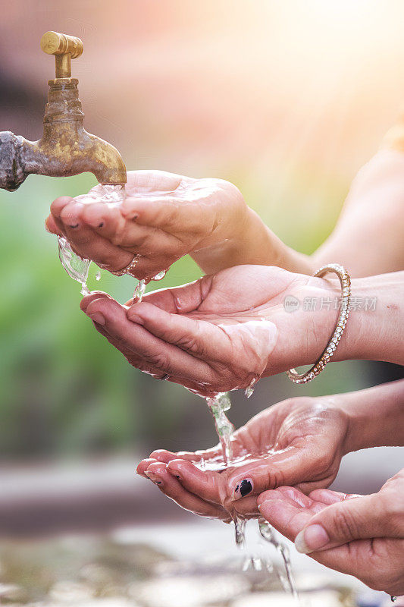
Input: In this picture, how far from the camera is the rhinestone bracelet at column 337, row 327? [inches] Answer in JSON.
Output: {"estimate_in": 23.0}
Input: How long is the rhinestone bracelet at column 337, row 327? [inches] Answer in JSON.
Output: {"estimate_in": 2.6}
